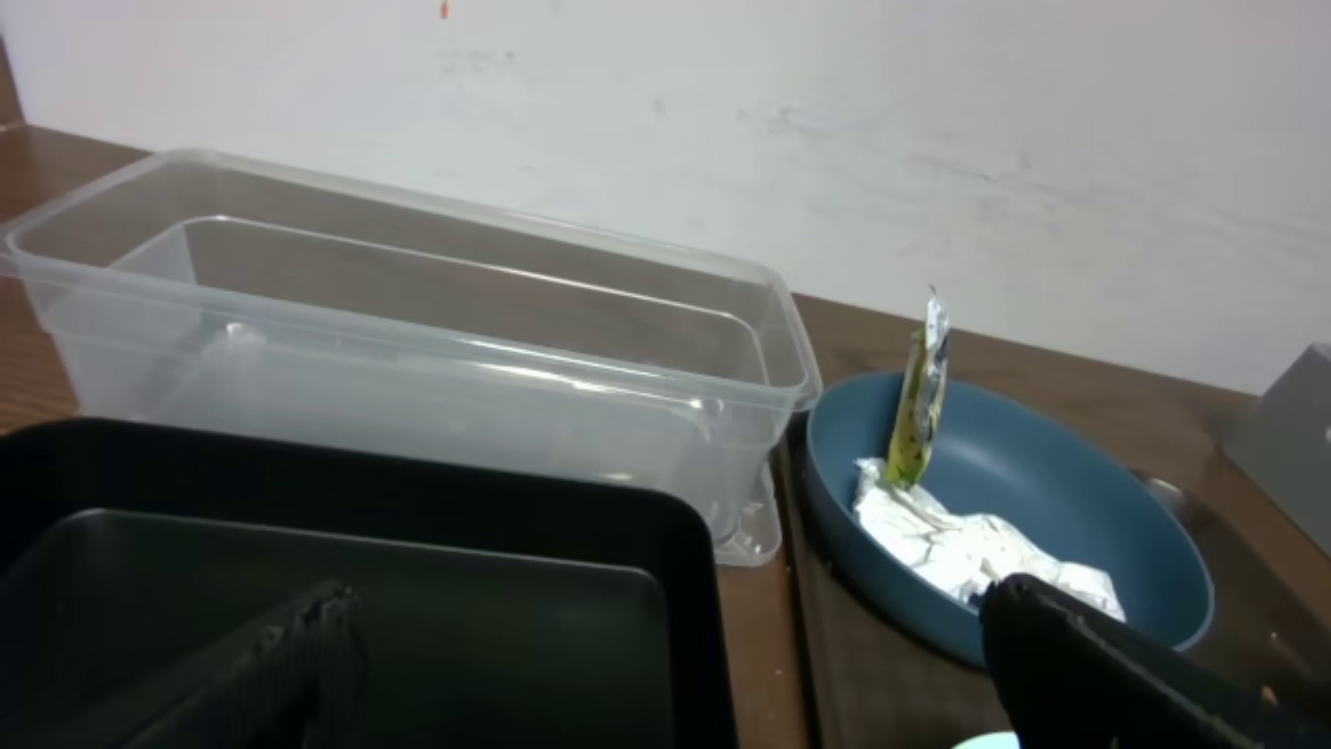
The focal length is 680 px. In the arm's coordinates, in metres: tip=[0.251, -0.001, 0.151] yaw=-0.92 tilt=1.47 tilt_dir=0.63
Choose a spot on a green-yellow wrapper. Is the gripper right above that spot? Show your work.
Green-yellow wrapper: at (926, 367)
Spot straight below the gripper: below the image
Gap right in the image: about 0.168 m
Gap up in the image: about 0.265 m
Image right, in the arm's axes = (cos(yaw), sin(yaw)) = (cos(-0.92), sin(-0.92)) = (0.606, -0.796)
Image up, in the arm's axes = (-sin(yaw), cos(yaw)) = (0.796, 0.606)
Move = gap right * image right + gap up * image up = 0.168 * (0.606, -0.796) + 0.265 * (0.796, 0.606) = (0.313, 0.027) m
Target = tip + move = (0.251, -0.001) + (0.313, 0.027) = (0.564, 0.026) m
Length of the move = sqrt(0.313^2 + 0.027^2) = 0.314 m
Lined up (within 0.02 m)? 0.314 >= 0.02, so no
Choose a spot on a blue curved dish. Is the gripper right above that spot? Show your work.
Blue curved dish: at (1013, 469)
Spot straight below the gripper: below the image
Gap right in the image: about 0.248 m
Gap up in the image: about 0.258 m
Image right, in the arm's axes = (cos(yaw), sin(yaw)) = (cos(-0.92), sin(-0.92)) = (0.606, -0.796)
Image up, in the arm's axes = (-sin(yaw), cos(yaw)) = (0.796, 0.606)
Move = gap right * image right + gap up * image up = 0.248 * (0.606, -0.796) + 0.258 * (0.796, 0.606) = (0.356, -0.041) m
Target = tip + move = (0.251, -0.001) + (0.356, -0.041) = (0.607, -0.042) m
Length of the move = sqrt(0.356^2 + (-0.041)^2) = 0.358 m
Lined up (within 0.02 m)? 0.358 >= 0.02, so no
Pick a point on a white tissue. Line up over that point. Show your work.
White tissue: at (963, 550)
Spot straight below the gripper: below the image
Gap right in the image: about 0.176 m
Gap up in the image: about 0.168 m
Image right, in the arm's axes = (cos(yaw), sin(yaw)) = (cos(-0.92), sin(-0.92)) = (0.606, -0.796)
Image up, in the arm's axes = (-sin(yaw), cos(yaw)) = (0.796, 0.606)
Move = gap right * image right + gap up * image up = 0.176 * (0.606, -0.796) + 0.168 * (0.796, 0.606) = (0.240, -0.038) m
Target = tip + move = (0.251, -0.001) + (0.240, -0.038) = (0.491, -0.039) m
Length of the move = sqrt(0.240^2 + (-0.038)^2) = 0.243 m
Lined up to begin with (within 0.02 m)? 0.243 >= 0.02, so no
